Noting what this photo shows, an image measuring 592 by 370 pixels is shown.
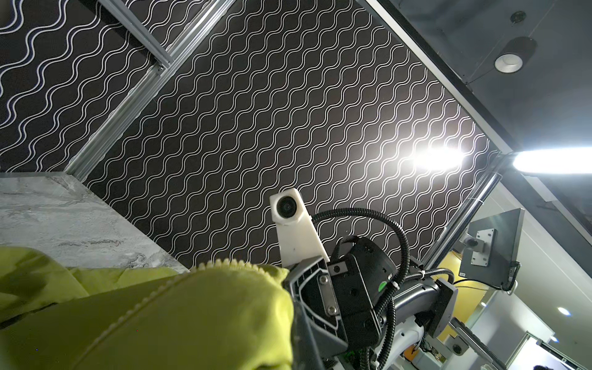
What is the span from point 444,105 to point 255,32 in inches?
23.71

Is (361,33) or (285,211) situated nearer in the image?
(285,211)

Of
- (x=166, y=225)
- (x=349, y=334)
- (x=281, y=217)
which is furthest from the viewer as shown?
(x=166, y=225)

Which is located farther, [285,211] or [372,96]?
[372,96]

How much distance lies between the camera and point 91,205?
49.5 centimetres

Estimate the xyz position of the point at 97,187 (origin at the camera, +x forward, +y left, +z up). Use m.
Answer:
(0.560, 0.527, -0.032)

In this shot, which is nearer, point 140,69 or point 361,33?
point 140,69

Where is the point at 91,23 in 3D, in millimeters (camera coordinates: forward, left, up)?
(382, 373, 263)

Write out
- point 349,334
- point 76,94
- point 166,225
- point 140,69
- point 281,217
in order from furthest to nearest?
point 166,225 > point 140,69 > point 76,94 > point 281,217 > point 349,334

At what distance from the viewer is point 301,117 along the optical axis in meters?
0.608

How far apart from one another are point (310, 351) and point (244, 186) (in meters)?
0.556

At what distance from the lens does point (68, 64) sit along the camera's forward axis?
0.394 meters

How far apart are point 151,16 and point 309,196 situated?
1.839ft

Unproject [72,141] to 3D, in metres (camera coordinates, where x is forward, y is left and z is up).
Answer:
(0.490, 0.521, 0.074)

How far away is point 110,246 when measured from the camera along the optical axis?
436 millimetres

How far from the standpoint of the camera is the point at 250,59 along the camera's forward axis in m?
0.599

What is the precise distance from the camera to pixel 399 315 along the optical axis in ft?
1.110

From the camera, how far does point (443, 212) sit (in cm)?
64.5

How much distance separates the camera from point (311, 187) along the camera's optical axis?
61.4cm

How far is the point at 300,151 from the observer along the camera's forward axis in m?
0.610

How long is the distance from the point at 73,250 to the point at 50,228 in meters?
0.059

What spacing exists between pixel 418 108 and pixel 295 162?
404 mm

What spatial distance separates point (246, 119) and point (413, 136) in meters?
0.505
